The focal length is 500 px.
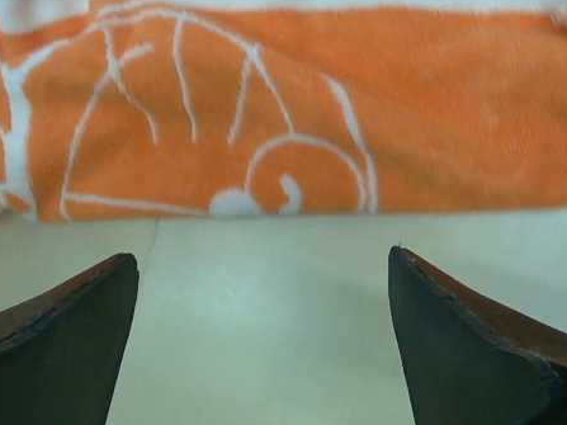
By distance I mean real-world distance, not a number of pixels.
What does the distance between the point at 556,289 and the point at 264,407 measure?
0.148m

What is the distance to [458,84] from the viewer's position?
0.212 meters

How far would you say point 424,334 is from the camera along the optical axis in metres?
0.116

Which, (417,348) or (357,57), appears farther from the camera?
(357,57)

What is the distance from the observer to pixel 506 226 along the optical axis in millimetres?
222

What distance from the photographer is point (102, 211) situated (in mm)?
265

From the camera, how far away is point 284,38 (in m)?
0.235

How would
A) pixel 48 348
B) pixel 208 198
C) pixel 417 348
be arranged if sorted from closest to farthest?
pixel 48 348 → pixel 417 348 → pixel 208 198

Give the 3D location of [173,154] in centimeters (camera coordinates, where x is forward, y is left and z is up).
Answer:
(25.1, 5.5, 2.9)

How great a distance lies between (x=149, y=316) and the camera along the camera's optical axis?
269mm

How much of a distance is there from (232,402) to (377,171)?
139mm

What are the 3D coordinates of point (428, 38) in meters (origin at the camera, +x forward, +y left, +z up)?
(0.219, -0.064, 0.077)

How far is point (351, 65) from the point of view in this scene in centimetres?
22.6

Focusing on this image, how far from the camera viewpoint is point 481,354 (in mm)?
83

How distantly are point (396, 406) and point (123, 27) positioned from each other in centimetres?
22.2

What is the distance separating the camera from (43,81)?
23.9 cm

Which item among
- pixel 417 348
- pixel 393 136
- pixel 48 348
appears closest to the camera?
pixel 48 348

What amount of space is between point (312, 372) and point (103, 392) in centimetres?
14.3

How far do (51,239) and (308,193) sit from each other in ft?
0.502

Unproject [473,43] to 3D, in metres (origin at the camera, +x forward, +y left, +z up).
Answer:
(0.211, -0.081, 0.072)

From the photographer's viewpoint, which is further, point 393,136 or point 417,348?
point 393,136

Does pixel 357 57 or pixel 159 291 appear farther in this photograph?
pixel 159 291

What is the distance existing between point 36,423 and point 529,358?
83 mm
